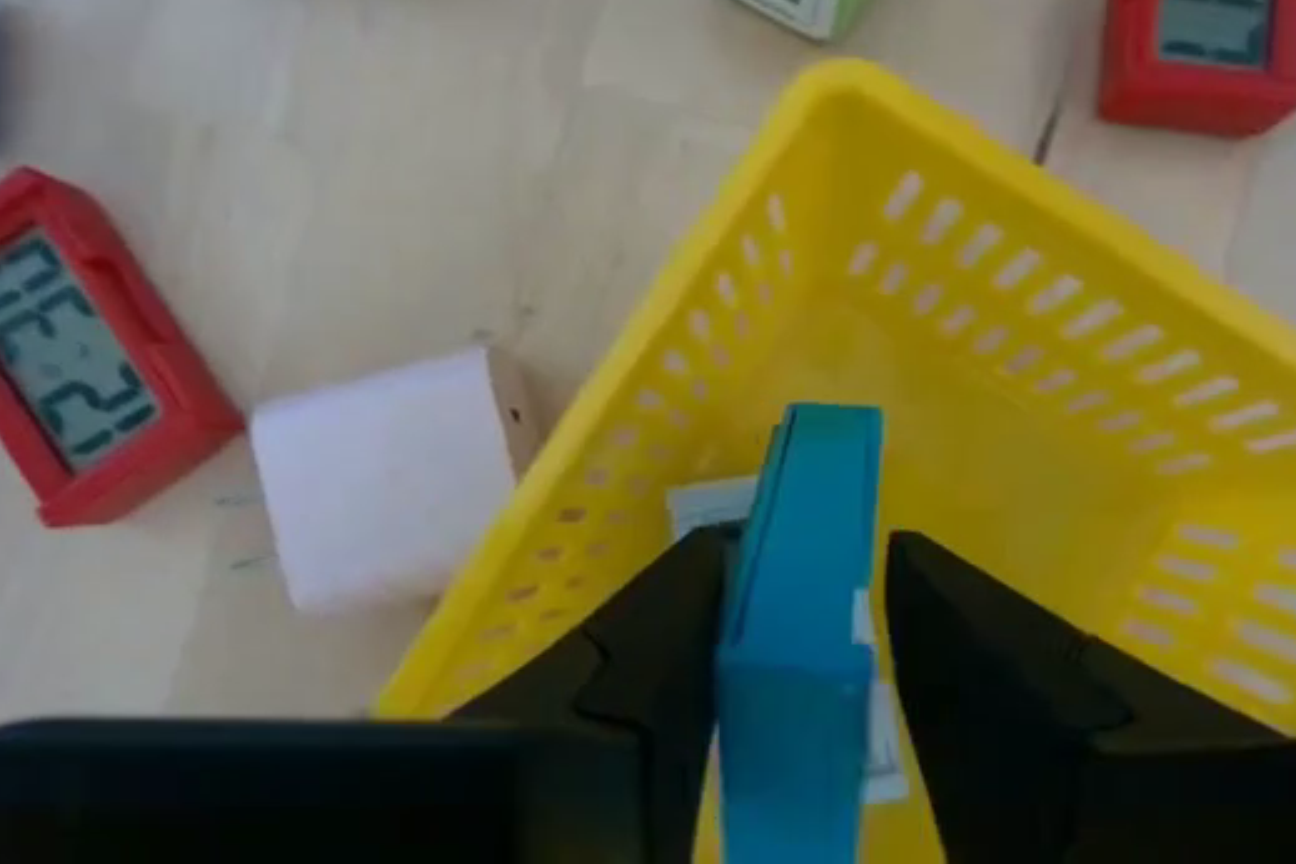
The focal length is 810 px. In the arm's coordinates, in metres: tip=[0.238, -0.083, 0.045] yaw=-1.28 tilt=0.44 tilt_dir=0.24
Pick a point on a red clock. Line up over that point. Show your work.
Red clock: at (73, 355)
Going straight down, the gripper lands at: (801, 563)
Offset right in the image: about -0.134 m
Offset up in the image: about 0.036 m
Image right, in the arm's axes = (cos(yaw), sin(yaw)) = (cos(-1.28), sin(-1.28)) = (0.287, -0.958)
Image up, in the arm's axes = (-sin(yaw), cos(yaw)) = (0.958, 0.287)
Move = offset right * image right + offset up * image up = -0.134 * (0.287, -0.958) + 0.036 * (0.958, 0.287) = (-0.004, 0.139) m
New position = tip + move = (0.238, -0.083) + (-0.004, 0.139) = (0.234, 0.056) m
Distance to move = sqrt((-0.004)^2 + 0.139^2) = 0.139 m
Lined up already (within 0.02 m)? 0.139 >= 0.02, so no
